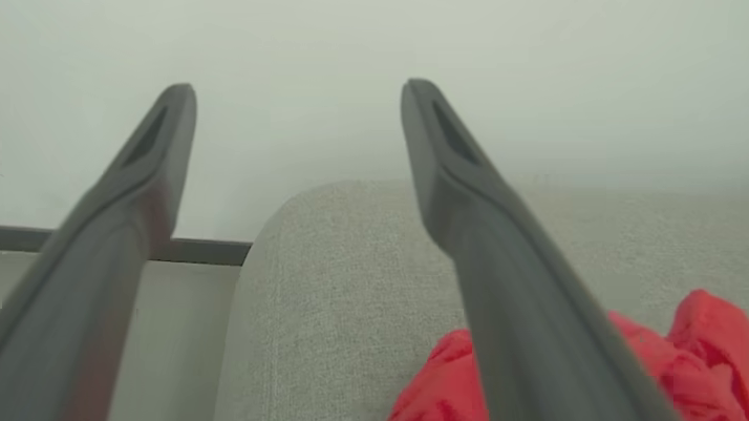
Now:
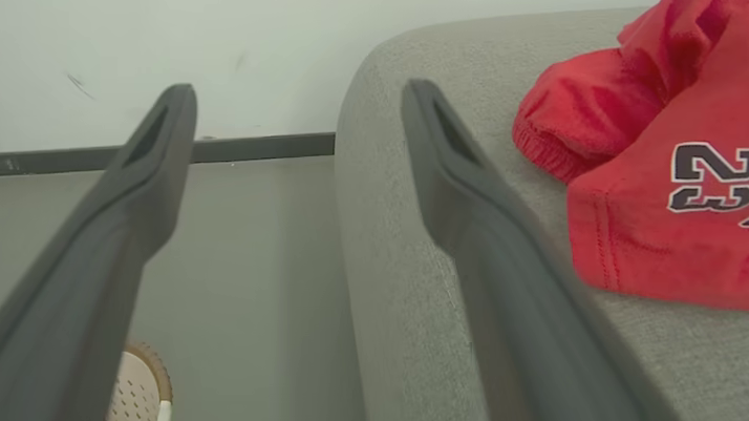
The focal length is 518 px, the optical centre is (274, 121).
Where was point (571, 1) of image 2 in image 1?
[521, 148]
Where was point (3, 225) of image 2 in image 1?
out of view
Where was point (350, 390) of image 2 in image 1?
out of view
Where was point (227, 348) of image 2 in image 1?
out of view
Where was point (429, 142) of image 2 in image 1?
on the gripper
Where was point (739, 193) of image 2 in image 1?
out of view
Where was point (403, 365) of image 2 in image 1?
out of view
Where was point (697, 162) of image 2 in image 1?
out of view
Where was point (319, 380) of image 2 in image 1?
out of view
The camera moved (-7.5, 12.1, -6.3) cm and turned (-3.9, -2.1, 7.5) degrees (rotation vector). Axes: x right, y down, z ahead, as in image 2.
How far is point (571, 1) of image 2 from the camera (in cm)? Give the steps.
In image 1: (521, 148)
Lens distortion: small
Corrected for the turn = (521, 148) rotated by (3.9, 2.1, -7.5) degrees = (544, 79)
Shift in y = 79 - 1 = 78 px
Pixels from centre = 79 - 121 = -42 px
Depth = (focal length · move down - pixels from centre · move ahead) / shift = (518 · 12.1 - (-42) · (-6.3)) / 78 = (6267.8 - 264.6) / 78 = 6003.2 / 78 = 77.0 cm
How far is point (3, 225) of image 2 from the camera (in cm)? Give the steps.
In image 1: out of view, so can't triangulate
Depth ≈ 85.2 cm
